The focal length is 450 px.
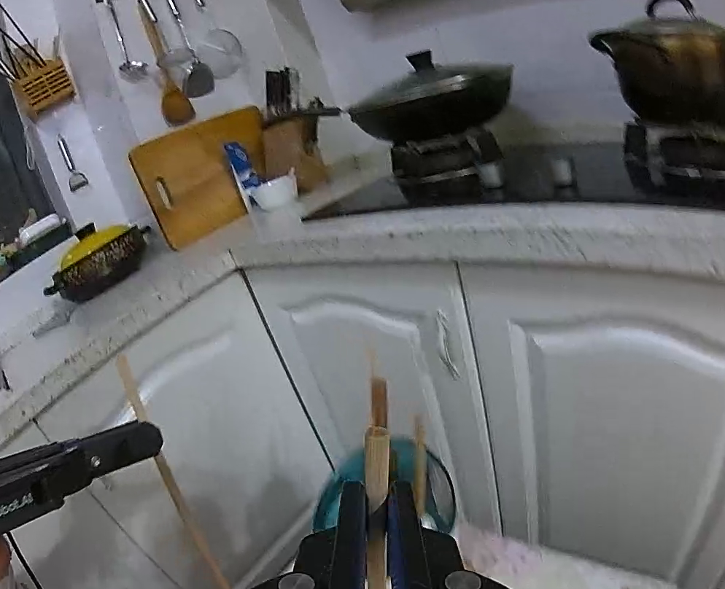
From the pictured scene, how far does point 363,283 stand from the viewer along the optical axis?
2.187ft

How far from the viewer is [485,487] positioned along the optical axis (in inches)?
28.57

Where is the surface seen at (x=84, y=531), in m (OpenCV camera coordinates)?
(-0.485, 0.379, 0.584)

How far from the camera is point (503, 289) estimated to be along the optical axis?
0.525m

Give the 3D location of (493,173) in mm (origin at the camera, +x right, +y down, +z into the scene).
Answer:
(172, -168, 571)

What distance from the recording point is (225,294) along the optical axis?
817 millimetres

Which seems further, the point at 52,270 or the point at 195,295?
the point at 52,270

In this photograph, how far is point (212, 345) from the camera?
0.801 metres

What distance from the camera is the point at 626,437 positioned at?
49.6 centimetres

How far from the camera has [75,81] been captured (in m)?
0.982

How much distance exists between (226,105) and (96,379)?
832mm

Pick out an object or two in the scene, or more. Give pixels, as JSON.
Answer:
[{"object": "teal container", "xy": [333, 499]}]

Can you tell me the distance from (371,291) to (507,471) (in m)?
0.369

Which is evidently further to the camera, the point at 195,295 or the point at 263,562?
the point at 263,562

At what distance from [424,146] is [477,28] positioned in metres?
0.413

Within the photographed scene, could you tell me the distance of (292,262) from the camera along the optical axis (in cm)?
70.8

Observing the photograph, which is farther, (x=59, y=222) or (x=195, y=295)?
(x=59, y=222)

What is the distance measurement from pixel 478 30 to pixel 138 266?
971 mm
